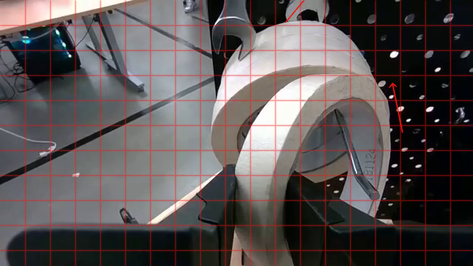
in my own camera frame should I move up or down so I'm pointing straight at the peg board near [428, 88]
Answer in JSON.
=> {"estimate": "up"}
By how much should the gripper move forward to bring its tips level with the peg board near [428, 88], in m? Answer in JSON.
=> {"estimate_m": 0.101}
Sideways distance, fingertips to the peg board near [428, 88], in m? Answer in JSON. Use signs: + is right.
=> {"right_m": 0.146}
